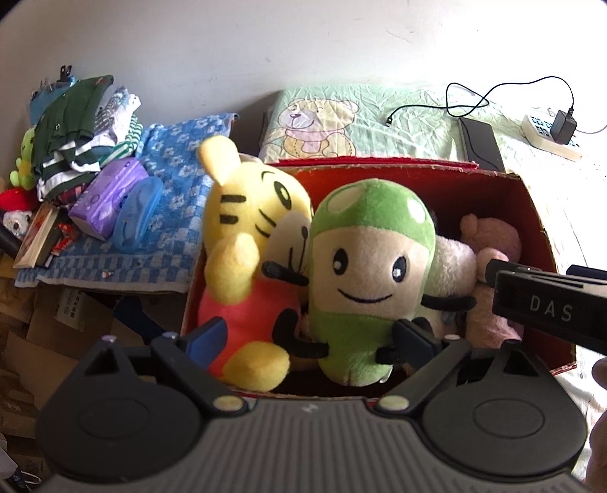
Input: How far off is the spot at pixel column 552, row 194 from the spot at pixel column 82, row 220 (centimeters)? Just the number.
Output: 82.3
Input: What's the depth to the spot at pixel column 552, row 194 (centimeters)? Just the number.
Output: 36.0
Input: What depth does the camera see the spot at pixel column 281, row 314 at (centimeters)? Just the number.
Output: 16.6
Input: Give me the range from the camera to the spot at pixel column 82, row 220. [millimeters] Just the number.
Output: 360
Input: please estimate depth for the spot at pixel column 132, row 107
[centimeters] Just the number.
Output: 47.7
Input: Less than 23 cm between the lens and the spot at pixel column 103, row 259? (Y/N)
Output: N.
